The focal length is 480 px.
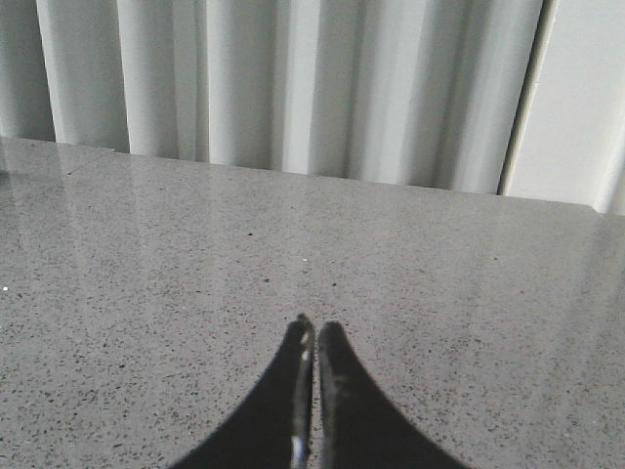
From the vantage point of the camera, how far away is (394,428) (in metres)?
0.070

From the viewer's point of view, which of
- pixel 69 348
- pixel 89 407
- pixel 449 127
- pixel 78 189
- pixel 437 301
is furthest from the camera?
pixel 449 127

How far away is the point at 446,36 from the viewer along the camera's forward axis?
0.611 meters

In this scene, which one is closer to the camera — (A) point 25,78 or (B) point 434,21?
(B) point 434,21

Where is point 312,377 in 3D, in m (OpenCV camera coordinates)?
(-0.001, 0.028, 0.086)

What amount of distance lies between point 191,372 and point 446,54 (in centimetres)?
50.8

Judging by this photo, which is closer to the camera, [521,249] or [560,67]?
[521,249]

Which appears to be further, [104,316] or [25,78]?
[25,78]

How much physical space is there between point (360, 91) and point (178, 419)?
505 millimetres

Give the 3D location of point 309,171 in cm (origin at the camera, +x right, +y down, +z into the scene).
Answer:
(-1.0, -7.6, 69.2)

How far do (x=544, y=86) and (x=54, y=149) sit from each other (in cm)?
67.6

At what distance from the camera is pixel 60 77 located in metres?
0.697

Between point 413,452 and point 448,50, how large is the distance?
24.87 inches

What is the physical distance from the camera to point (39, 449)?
0.835ft

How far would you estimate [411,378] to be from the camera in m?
0.324

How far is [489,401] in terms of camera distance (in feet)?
1.022

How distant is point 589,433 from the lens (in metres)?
0.293

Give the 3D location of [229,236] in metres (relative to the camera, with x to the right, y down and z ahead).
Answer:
(-0.089, 0.013, 0.494)

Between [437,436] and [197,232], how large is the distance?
313 millimetres

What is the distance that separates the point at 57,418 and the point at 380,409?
26.6 centimetres

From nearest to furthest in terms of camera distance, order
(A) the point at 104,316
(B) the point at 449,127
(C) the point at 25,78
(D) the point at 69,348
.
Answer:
(D) the point at 69,348 < (A) the point at 104,316 < (B) the point at 449,127 < (C) the point at 25,78

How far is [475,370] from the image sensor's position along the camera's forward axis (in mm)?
336

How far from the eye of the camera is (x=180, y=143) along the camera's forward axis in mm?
740
